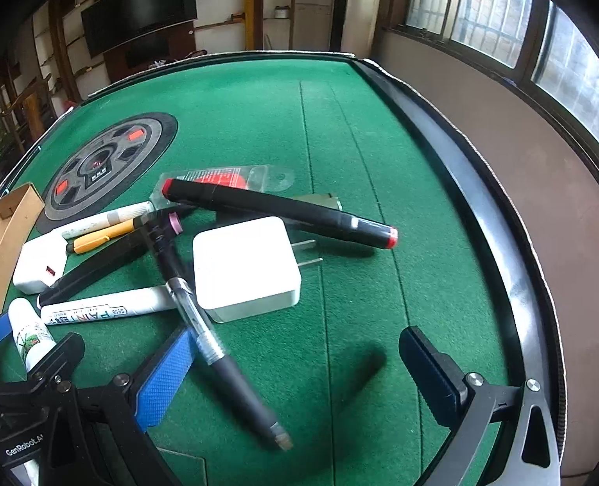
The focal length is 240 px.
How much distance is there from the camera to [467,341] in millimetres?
112

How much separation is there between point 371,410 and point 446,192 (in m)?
0.188

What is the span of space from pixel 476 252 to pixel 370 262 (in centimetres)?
9.5

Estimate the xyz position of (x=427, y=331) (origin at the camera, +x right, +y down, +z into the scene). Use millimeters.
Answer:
(74, 50, 117)

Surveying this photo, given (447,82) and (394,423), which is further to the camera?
(447,82)

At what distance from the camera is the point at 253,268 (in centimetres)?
11.0

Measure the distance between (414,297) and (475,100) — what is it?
111.1 cm

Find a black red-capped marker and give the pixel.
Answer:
[280,210]

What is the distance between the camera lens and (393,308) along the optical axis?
12.6 cm

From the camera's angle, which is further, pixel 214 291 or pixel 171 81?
pixel 171 81

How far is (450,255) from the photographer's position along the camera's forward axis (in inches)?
5.83

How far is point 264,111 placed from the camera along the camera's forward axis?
254mm

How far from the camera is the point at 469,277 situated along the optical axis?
0.454ft

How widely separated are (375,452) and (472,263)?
5.66 inches

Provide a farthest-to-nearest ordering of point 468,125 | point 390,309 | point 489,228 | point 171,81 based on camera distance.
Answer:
point 468,125 → point 171,81 → point 489,228 → point 390,309

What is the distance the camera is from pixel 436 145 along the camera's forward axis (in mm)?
220

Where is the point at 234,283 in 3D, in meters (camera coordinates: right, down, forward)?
(-0.030, 0.018, 0.105)

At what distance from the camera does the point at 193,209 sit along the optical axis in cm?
16.0

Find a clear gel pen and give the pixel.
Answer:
(206, 333)
